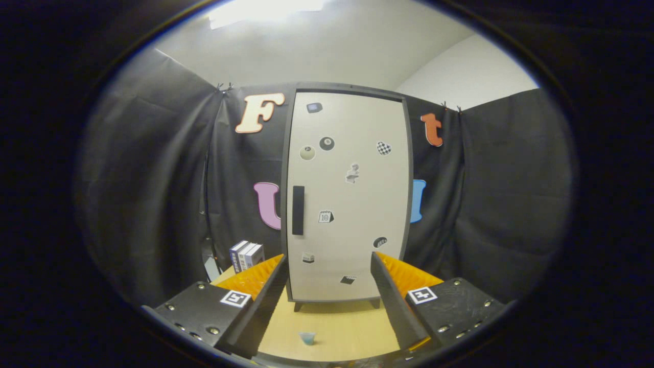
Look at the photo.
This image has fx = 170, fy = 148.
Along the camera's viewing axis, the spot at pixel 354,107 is 43.9 centimeters out.
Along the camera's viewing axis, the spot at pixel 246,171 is 84.9 centimeters out.
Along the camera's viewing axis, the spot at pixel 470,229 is 83.3 centimeters out.
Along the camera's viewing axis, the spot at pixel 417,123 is 91.6 centimeters out.
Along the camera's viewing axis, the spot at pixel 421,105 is 92.0 centimeters out.
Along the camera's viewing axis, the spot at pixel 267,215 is 85.3 centimeters out.
